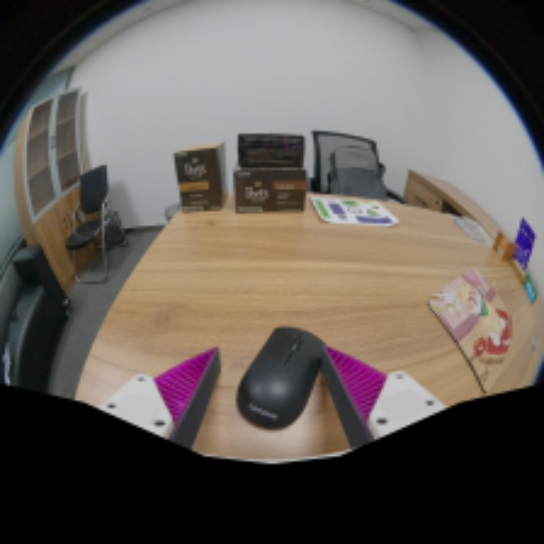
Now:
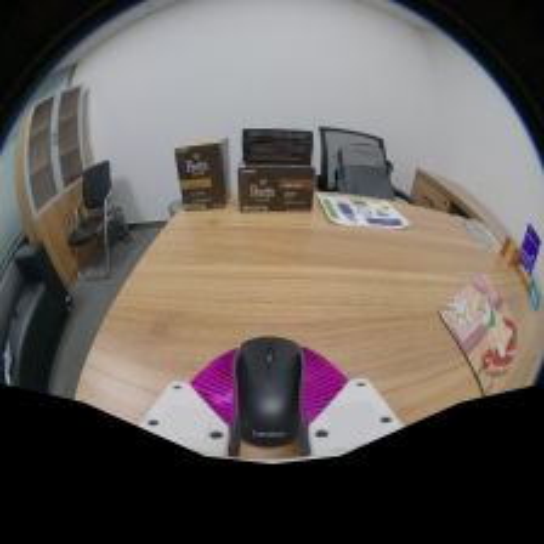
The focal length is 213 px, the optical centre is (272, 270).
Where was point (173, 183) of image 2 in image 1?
[171, 187]
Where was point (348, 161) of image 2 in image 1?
[341, 164]
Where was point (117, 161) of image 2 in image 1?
[114, 166]
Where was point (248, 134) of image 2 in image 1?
[244, 139]
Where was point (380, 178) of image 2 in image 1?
[372, 180]
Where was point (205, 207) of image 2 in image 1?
[202, 209]
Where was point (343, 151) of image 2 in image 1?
[336, 154]
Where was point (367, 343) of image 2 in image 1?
[358, 329]
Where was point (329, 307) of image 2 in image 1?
[320, 296]
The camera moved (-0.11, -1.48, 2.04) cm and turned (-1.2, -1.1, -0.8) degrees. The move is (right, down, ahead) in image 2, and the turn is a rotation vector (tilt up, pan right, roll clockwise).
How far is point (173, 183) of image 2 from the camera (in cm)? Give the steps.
Match in image 1: (171, 187)
Lens distortion: too large to triangulate
Depth by eye ≈ 154.2 cm
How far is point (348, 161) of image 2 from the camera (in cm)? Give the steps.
Match in image 1: (341, 164)
Lens distortion: too large to triangulate
Depth by eye ≈ 94.3 cm
